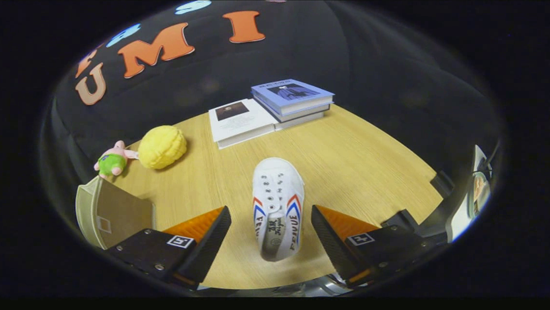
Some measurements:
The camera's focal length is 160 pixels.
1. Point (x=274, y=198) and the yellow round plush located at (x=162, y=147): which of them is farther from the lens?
the yellow round plush located at (x=162, y=147)
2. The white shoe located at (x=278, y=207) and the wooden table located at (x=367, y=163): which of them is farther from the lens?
the wooden table
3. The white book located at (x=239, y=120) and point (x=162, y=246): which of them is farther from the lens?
the white book located at (x=239, y=120)
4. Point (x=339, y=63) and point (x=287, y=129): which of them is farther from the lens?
point (x=339, y=63)
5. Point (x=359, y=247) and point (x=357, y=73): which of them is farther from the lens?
point (x=357, y=73)
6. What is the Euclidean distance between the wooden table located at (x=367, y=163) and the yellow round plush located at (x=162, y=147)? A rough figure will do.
about 479 millimetres
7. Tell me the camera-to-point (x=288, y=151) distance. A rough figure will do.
about 357 millimetres
